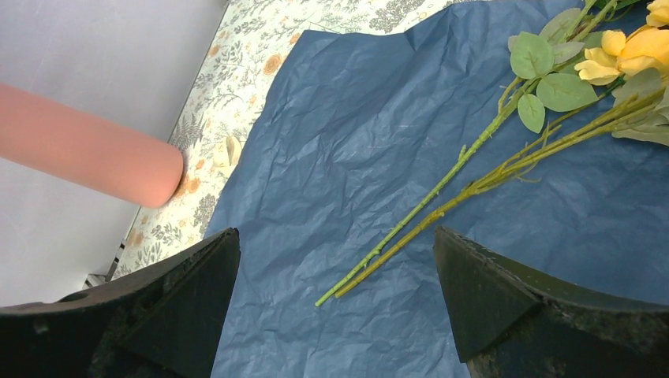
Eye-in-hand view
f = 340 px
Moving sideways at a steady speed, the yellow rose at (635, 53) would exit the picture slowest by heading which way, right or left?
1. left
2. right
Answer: 1
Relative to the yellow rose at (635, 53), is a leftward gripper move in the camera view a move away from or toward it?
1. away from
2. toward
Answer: 1
